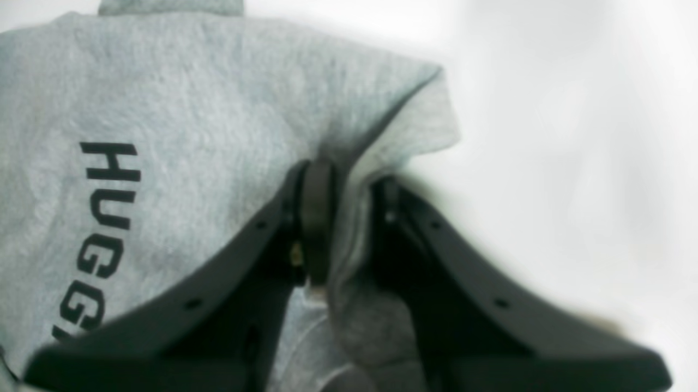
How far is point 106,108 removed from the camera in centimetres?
14.6

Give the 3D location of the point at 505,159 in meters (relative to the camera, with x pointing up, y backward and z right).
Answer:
(0.014, -0.109, 0.056)

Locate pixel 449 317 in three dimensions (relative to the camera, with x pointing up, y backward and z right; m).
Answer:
(-0.028, -0.070, 0.023)

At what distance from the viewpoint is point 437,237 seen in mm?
78

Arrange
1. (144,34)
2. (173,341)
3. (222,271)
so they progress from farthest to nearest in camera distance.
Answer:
(144,34)
(222,271)
(173,341)

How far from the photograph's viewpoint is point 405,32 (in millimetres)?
119

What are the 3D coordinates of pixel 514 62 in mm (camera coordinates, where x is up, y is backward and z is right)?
(48, -107, 59)

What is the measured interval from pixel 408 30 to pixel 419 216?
0.257 ft

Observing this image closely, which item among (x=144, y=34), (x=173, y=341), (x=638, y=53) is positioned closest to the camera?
(x=173, y=341)

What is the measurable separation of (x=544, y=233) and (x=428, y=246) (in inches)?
2.21

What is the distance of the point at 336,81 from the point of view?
114 millimetres

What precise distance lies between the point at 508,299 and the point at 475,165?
0.063m

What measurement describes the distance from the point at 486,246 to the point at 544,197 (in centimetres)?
2.6

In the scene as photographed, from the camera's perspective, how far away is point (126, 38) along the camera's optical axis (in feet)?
0.461

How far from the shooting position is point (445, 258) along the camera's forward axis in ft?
0.231

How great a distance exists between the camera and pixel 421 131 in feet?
0.343

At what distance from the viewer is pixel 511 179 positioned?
0.108 m

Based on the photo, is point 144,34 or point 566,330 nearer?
point 566,330

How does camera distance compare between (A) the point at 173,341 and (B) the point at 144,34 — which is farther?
(B) the point at 144,34

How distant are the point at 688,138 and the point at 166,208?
198 millimetres

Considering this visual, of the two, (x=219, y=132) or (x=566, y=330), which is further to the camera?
(x=219, y=132)

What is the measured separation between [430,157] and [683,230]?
8.1cm

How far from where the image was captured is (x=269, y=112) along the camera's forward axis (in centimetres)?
12.4
